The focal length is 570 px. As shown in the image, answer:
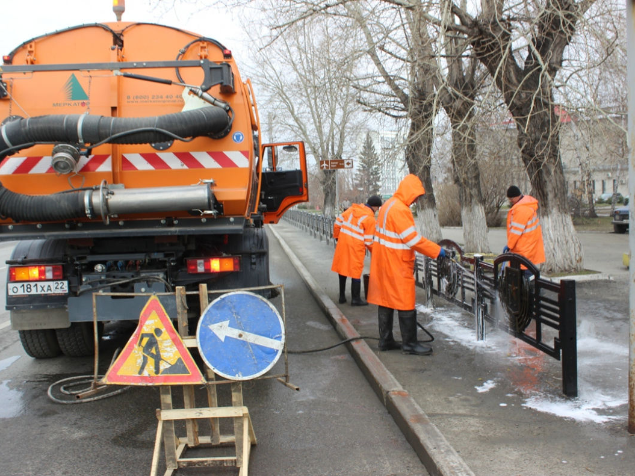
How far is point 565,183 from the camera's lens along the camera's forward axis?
10677 millimetres

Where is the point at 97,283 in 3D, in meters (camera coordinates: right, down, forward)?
(-2.05, 0.43, 5.40)

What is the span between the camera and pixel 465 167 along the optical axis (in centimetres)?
1109

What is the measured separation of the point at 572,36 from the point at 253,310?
8186 mm

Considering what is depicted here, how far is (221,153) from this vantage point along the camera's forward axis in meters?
5.28

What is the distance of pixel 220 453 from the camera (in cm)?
384

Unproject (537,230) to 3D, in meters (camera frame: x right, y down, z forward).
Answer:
(2.82, -0.09, 7.31)

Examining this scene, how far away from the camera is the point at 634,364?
370 centimetres

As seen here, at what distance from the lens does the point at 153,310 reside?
11.3 ft

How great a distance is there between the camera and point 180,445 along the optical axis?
381cm

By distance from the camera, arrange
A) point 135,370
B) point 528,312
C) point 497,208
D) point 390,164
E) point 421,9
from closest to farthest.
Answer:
point 135,370 < point 528,312 < point 421,9 < point 390,164 < point 497,208

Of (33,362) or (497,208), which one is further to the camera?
(497,208)

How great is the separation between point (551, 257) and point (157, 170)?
789cm

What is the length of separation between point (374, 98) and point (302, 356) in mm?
9473

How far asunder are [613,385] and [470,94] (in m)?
9.15

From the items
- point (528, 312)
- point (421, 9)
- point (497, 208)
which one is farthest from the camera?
point (497, 208)

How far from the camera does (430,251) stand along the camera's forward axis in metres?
5.50

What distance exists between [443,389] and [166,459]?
2274 millimetres

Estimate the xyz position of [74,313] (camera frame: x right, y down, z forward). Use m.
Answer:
(-2.23, 0.69, 5.35)

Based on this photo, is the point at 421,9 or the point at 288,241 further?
the point at 288,241

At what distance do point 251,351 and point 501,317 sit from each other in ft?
9.50

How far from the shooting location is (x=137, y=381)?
342 cm

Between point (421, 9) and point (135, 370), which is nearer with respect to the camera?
point (135, 370)
